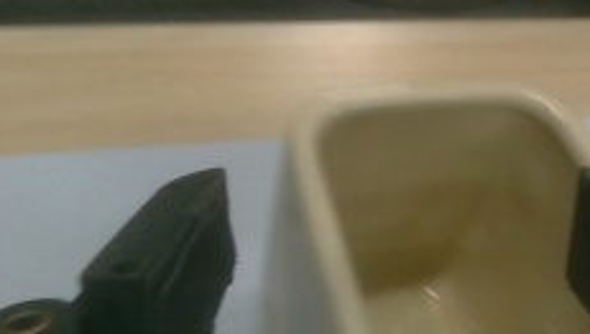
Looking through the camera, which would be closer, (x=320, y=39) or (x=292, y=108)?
(x=292, y=108)

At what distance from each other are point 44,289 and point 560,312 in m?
0.179

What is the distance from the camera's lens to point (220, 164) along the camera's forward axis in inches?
9.88

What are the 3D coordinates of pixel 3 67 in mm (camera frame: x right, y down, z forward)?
(-148, -51, 298)

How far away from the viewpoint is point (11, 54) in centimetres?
30.3

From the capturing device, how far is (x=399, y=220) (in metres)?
0.193

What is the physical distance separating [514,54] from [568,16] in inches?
52.97

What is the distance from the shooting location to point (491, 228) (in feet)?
0.626

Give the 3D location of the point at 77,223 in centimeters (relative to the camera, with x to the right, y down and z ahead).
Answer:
(-8.5, 2.2, 22.8)

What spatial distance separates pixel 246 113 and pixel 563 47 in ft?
0.733

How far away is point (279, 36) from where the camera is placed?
13.09 inches

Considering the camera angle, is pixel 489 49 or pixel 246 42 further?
pixel 489 49

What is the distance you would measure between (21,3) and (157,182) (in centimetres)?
121.9

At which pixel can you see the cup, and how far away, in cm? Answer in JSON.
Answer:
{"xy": [445, 286], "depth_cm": 21.8}

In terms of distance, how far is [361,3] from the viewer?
55.43 inches

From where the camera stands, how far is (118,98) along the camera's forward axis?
296 millimetres

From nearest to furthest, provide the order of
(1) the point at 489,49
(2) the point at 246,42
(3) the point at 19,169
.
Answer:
(3) the point at 19,169, (2) the point at 246,42, (1) the point at 489,49

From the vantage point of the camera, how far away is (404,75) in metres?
0.328
